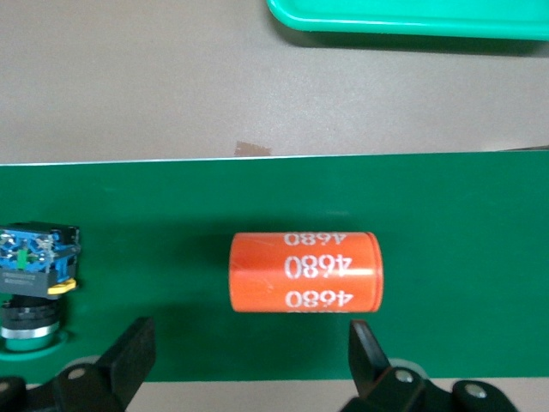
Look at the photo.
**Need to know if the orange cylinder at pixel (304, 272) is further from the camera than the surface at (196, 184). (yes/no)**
No

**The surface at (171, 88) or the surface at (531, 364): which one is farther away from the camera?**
surface at (171, 88)

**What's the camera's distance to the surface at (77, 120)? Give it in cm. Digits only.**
27

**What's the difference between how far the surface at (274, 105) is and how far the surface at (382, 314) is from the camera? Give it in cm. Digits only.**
5

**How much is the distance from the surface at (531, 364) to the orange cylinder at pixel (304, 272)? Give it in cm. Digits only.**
18

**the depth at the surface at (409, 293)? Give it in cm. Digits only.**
21

